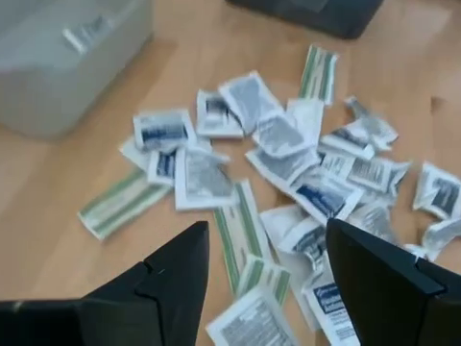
Along where the gripper points, the separation between its tips and the small packet at (164, 133) is 16.1 centimetres.
The separation between the fingertips and the white printed packet at (218, 125) measures 17.8 centimetres.
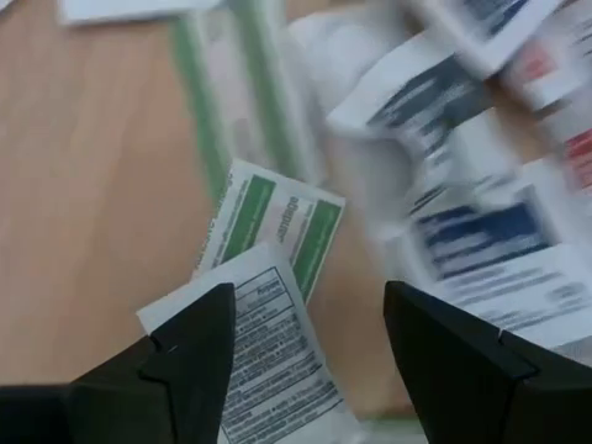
Along where the gripper points, the separation between its tips and the white printed packet at (275, 210) is 1.0 centimetres.
The separation between the fingertips and the green-striped strip at (262, 186) measures 3.3 centimetres.
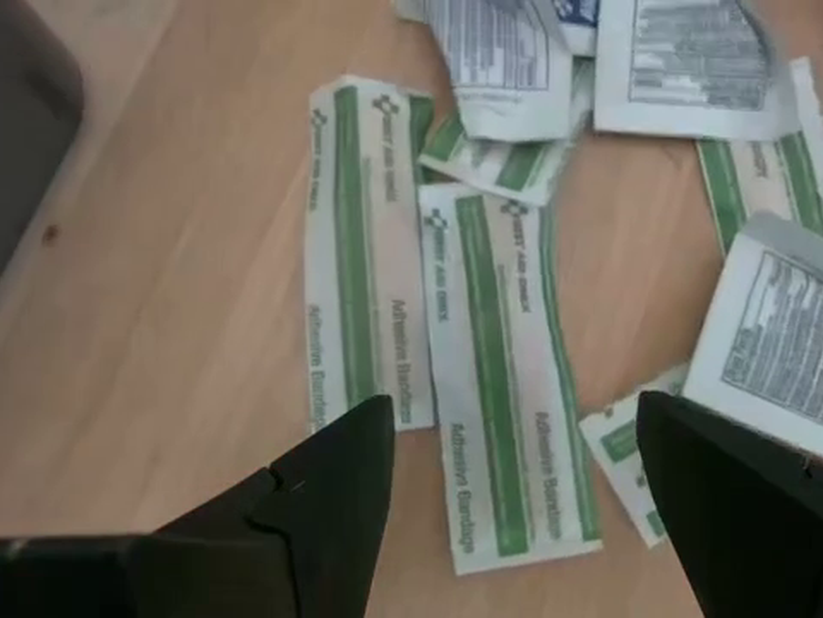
Along where the gripper points, the separation between its tips and the green-and-white packet at (518, 491) is 0.9 centimetres.
The separation between the fingertips and the green-striped packet at (767, 177) measures 9.2 centimetres.
